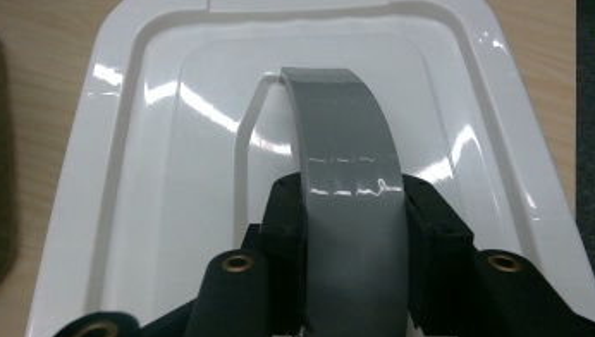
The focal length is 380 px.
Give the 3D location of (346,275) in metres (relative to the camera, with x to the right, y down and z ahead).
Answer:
(0.011, 0.023, 0.080)

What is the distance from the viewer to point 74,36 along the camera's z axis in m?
0.267

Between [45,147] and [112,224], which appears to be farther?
[45,147]

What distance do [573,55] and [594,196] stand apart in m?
0.846

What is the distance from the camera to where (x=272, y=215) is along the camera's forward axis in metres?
0.081

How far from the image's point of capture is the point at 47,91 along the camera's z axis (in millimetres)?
245

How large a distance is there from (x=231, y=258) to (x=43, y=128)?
0.715 ft

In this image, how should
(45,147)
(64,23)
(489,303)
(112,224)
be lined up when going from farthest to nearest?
(64,23) → (45,147) → (112,224) → (489,303)

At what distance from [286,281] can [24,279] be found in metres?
0.181

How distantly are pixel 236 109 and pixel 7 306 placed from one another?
147mm

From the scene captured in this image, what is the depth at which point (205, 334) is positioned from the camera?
0.052 meters

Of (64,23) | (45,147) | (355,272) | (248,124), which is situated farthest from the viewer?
(64,23)

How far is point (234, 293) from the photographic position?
0.061 m

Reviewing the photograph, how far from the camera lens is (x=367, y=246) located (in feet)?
0.268

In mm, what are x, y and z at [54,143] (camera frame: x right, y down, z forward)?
(-143, -15, 227)

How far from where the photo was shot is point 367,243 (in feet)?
0.269

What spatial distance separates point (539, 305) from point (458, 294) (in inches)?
0.75

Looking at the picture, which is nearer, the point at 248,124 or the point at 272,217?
the point at 272,217

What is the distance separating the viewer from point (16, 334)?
179 mm

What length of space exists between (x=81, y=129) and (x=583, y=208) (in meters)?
1.069

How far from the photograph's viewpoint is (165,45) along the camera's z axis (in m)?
0.197

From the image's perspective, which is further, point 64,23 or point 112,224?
point 64,23

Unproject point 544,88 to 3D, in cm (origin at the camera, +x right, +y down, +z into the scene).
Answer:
(16.4, -5.3, 24.1)
